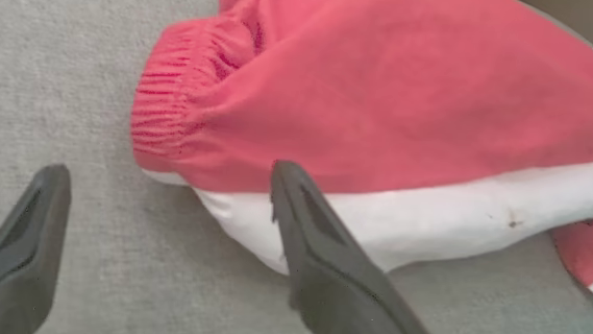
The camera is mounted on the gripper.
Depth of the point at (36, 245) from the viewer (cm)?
approx. 7.6 cm
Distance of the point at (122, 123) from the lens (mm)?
approx. 156 mm
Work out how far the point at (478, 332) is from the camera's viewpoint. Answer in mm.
approx. 197 mm
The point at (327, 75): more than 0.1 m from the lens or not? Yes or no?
yes
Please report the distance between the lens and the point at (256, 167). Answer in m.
approx. 0.137 m
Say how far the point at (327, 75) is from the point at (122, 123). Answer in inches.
approx. 2.6 in
